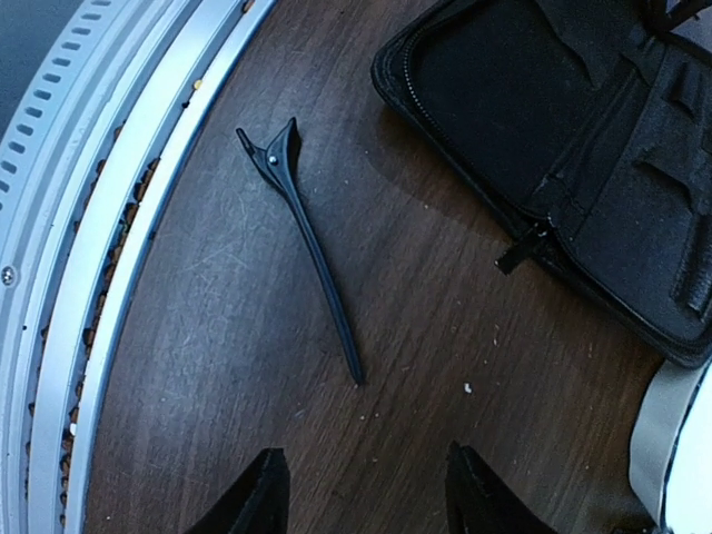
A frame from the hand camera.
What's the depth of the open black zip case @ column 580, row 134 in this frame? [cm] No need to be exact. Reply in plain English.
16 cm, roughly.
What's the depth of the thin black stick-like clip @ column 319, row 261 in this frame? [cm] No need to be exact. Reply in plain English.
15 cm, roughly.
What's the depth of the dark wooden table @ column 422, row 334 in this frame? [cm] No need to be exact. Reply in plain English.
16 cm, roughly.
